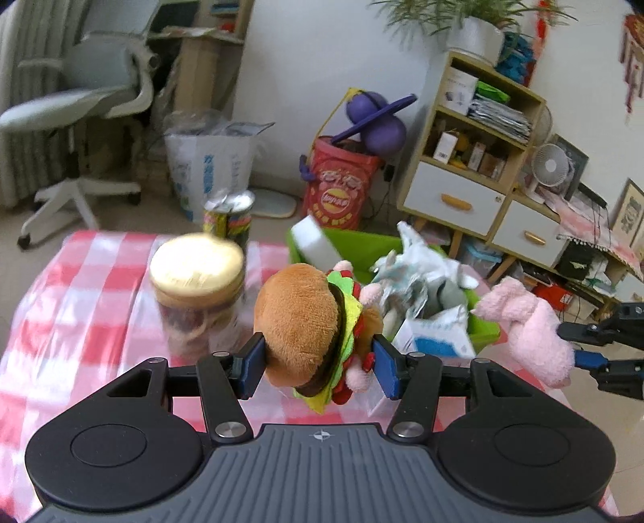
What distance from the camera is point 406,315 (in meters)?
0.31

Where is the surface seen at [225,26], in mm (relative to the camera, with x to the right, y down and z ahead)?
(-422, -1078, 942)

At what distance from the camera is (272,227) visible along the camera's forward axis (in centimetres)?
112.2

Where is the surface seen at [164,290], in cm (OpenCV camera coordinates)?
(-12.0, 1.4, 20.8)

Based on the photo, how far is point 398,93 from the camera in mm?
1008

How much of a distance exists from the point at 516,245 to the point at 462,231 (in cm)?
23.8

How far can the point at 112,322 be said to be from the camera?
27.7cm

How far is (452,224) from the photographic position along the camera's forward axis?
102.4 cm

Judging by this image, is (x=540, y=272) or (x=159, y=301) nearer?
(x=159, y=301)

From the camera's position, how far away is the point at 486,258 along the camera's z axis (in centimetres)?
110.6

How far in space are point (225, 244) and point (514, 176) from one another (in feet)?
3.45

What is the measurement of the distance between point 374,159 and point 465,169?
332mm

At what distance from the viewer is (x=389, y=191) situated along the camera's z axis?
1.19 m

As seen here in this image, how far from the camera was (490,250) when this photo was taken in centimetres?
110.5

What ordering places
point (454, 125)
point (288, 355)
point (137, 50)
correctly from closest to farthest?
point (288, 355) → point (137, 50) → point (454, 125)

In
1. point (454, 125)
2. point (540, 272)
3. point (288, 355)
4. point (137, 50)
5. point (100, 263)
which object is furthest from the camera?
point (540, 272)

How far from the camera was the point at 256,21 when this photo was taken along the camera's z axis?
3.015ft

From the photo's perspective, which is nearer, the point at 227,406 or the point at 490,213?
the point at 227,406

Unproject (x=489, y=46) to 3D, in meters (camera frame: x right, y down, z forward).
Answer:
(0.563, -0.755, 0.675)

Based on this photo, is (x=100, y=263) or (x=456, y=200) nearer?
(x=100, y=263)

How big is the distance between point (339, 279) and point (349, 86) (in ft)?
3.82

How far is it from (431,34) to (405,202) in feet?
2.23

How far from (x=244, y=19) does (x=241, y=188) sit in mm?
779
